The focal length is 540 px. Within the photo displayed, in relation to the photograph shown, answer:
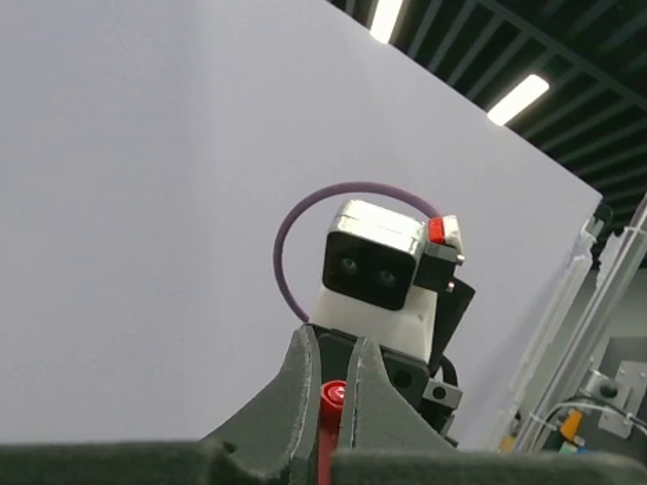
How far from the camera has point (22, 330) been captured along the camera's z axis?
0.836 metres

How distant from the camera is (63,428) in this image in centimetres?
82.2

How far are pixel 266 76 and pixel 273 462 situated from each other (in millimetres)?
866

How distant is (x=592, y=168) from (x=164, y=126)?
12.861 ft

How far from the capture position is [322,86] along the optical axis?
884mm

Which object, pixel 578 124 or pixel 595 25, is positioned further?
pixel 578 124

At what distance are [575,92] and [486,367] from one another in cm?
330.6

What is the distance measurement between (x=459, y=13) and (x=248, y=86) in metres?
3.310

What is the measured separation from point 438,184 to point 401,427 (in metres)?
0.832

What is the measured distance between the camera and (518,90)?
3873 mm

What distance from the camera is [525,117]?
4.121m

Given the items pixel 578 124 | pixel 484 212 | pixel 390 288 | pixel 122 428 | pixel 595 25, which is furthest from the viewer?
pixel 578 124

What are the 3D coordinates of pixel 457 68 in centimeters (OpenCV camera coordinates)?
(100.9, -129.6, 408.0)

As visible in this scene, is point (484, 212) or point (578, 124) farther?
point (578, 124)

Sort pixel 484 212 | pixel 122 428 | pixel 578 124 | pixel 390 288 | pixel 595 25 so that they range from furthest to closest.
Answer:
pixel 578 124
pixel 595 25
pixel 484 212
pixel 122 428
pixel 390 288

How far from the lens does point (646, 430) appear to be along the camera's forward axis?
66.2 centimetres

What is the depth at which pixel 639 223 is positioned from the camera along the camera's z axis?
768 millimetres

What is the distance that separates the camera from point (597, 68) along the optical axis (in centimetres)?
325.0

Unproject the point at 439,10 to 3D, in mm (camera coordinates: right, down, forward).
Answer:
(821, -1622, 3856)

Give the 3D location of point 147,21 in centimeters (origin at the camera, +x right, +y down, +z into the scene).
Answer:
(-26.8, -33.8, 87.9)

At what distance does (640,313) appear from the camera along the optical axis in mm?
4091

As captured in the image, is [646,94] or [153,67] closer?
[153,67]

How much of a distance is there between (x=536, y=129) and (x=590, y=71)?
2.824 ft
